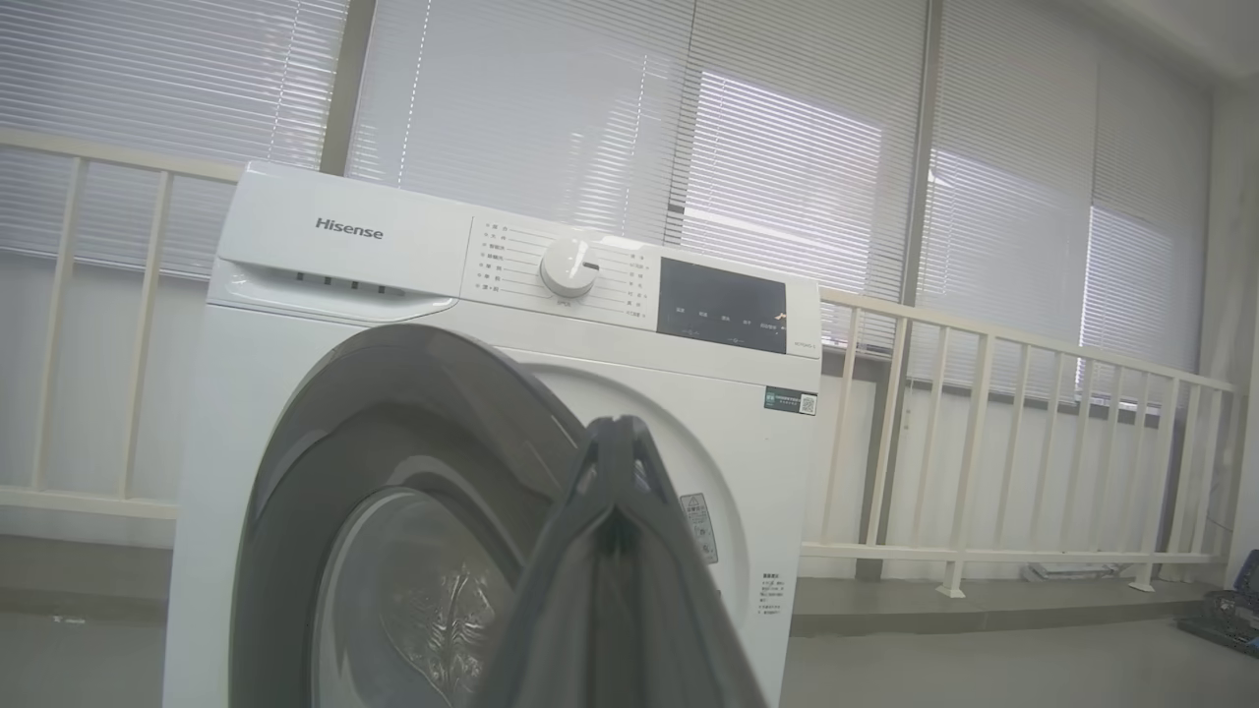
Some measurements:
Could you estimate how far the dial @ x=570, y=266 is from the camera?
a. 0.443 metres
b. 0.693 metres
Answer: a
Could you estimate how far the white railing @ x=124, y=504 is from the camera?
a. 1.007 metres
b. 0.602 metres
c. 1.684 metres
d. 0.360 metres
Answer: a
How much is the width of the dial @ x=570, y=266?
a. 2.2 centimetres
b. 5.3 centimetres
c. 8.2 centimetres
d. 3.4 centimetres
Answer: b
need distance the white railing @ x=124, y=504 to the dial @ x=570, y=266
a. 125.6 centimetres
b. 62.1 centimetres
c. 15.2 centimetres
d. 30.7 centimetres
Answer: a
